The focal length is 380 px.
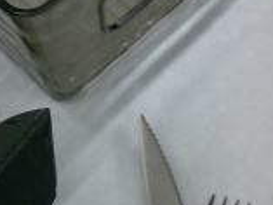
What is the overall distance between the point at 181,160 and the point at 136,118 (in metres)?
0.033

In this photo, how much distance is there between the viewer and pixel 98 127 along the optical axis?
0.201 meters

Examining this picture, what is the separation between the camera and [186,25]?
0.227 metres

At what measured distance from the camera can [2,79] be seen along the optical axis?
213 millimetres

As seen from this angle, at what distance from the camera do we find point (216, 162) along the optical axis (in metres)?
0.192

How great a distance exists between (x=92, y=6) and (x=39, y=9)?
0.028 m

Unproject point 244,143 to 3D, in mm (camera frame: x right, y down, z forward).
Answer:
(57, 22, 196)

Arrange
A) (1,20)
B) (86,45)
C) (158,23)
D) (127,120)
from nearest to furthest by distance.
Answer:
(1,20) → (86,45) → (127,120) → (158,23)

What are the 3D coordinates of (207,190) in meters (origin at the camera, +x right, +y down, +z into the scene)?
(0.036, 0.044, 0.186)

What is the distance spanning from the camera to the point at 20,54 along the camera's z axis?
186 millimetres

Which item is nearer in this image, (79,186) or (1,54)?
(79,186)

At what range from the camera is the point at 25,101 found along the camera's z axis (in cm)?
20.7

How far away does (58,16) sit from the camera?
14.6 cm

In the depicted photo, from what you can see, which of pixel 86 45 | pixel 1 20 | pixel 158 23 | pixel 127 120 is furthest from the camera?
pixel 158 23

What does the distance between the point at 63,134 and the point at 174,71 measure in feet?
0.230

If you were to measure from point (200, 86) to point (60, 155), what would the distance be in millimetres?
84

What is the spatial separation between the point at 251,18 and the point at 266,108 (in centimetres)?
6.1

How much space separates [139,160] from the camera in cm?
19.3

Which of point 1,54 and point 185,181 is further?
point 1,54

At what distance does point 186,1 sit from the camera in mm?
235

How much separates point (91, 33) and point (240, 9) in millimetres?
107

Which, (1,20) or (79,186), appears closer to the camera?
(1,20)

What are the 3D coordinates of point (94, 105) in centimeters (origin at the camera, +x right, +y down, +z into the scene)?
(-2.2, 0.1, 20.6)
